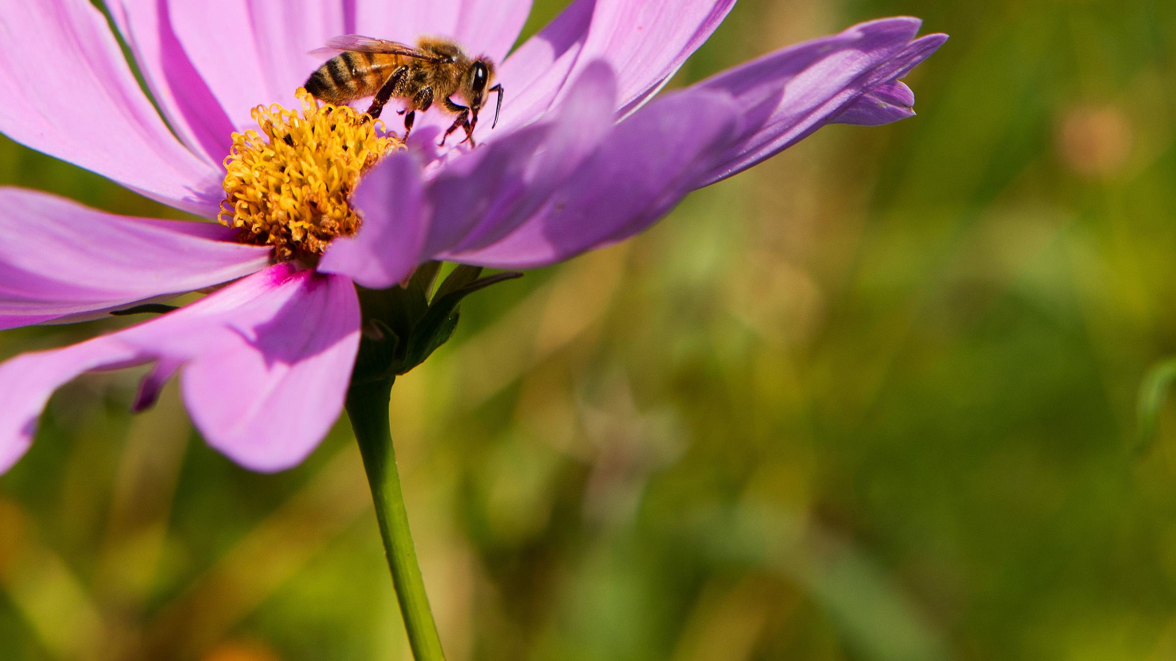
How far into the scene is the pink cosmos flower located at (x=314, y=158), counting from the camera? In meters, please.
Answer: About 0.124 meters.
I wonder if the spot at (x=657, y=7) is further away from the camera than the honey bee located at (x=407, y=78).
Answer: No.
What's the depth of the spot at (x=75, y=20) in this frame? In meters, please.
Answer: About 0.124 meters.
Is the distance from the camera to the spot at (x=301, y=28) greater than the distance to the spot at (x=382, y=232)?
Answer: Yes.
The honey bee located at (x=407, y=78) to the pink cosmos flower located at (x=314, y=158), how far? In meters, please.
Answer: About 0.020 meters.
Tell me how far it is between the spot at (x=657, y=7) and the spot at (x=301, y=28). In meters, please.
Answer: About 0.036 meters.
